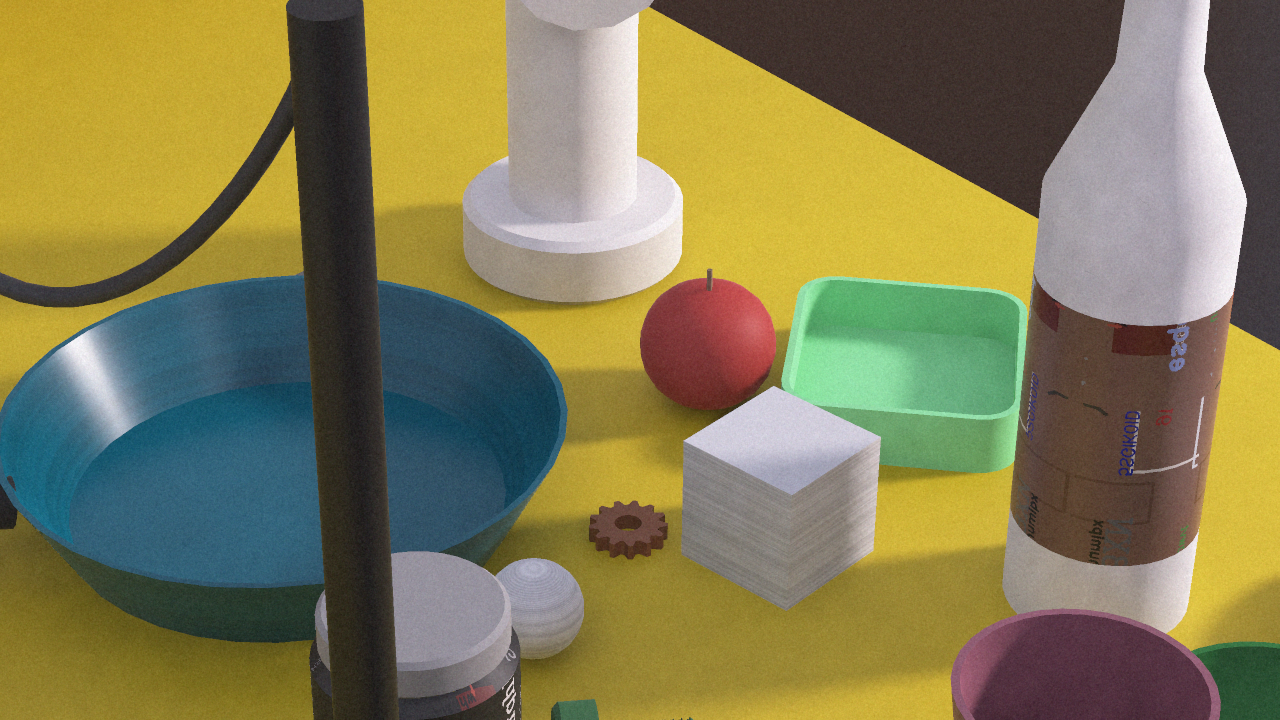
How far back from the lens is the jar at (x=440, y=643)? 34.4 inches
Between the block at (x=779, y=496) and pixel (x=625, y=171), what's closest to the camera? The block at (x=779, y=496)
From this vantage point, how far off is pixel (x=973, y=556)? 43.9 inches
In three-dimensional space, how far apart are the block at (x=779, y=496) and the ball at (x=542, y=606)? 4.2 inches
Distance of the pan at (x=230, y=451) from the lens? 46.1 inches
In terms of distance to the camera, which is greater: pixel (x=407, y=206) or the ball at (x=542, y=606)? Pixel (x=407, y=206)
